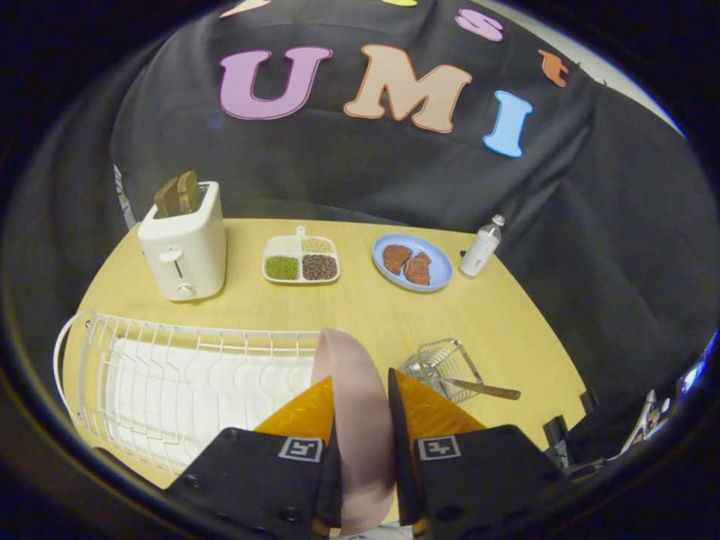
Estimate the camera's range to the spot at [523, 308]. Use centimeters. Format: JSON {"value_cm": 56.0}
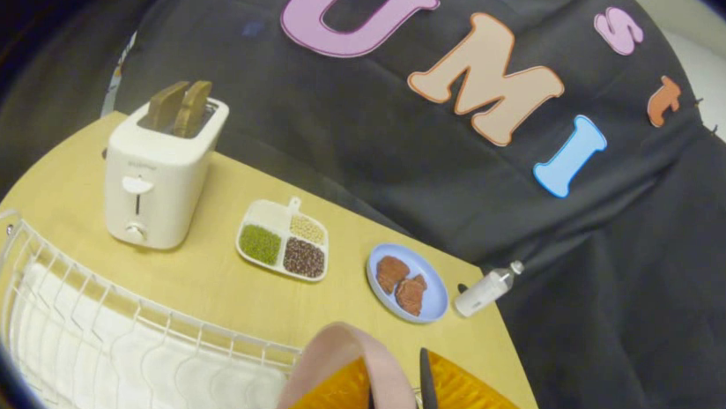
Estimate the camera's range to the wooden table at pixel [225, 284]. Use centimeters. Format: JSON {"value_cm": 36.8}
